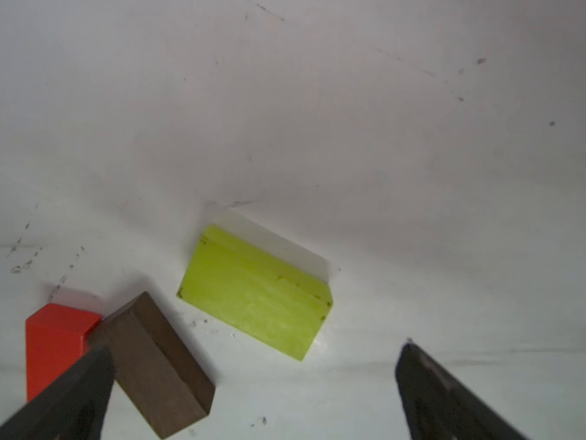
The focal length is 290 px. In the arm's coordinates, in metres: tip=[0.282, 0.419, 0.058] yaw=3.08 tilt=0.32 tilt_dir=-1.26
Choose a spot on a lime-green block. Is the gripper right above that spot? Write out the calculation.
Lime-green block: at (255, 295)
Going straight down, the gripper lands at: (259, 312)
Error right in the image ≈ -0.001 m
Error up in the image ≈ 0.007 m
Image right, in the arm's axes = (cos(yaw), sin(yaw)) = (cos(3.08), sin(3.08)) = (-0.998, 0.062)
Image up, in the arm's axes = (-sin(yaw), cos(yaw)) = (-0.062, -0.998)
Move = error right × image right + error up × image up = -0.001 × (-0.998, 0.062) + 0.007 × (-0.062, -0.998) = (0.001, -0.007) m
New position = tip + move = (0.282, 0.419) + (0.001, -0.007) = (0.283, 0.412) m
Length of the move = √(0.001² + (-0.007)²) = 0.007 m
Lined up (within 0.02 m)? 0.007 < 0.02, so yes
